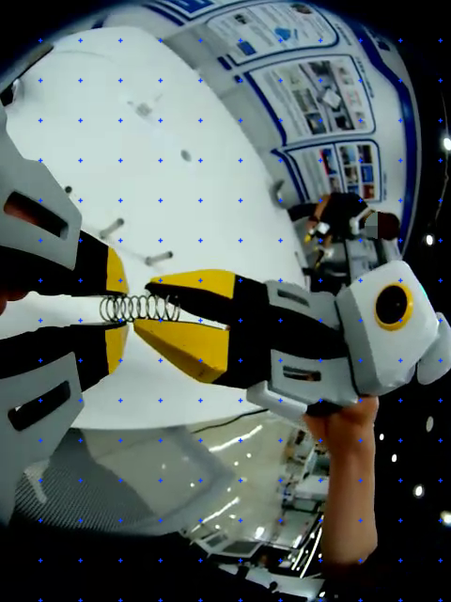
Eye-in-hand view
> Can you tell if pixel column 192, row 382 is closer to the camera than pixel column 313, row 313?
Nope.
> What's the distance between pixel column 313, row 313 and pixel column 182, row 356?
~8.5 cm.
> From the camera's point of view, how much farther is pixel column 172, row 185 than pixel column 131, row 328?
~7.2 cm.
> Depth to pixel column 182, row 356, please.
~8.5 cm.
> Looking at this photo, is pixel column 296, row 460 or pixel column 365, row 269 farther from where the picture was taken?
Pixel column 296, row 460.
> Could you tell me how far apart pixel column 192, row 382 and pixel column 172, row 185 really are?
~42.1 cm.
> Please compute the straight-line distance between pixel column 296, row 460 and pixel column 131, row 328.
~613.0 cm.
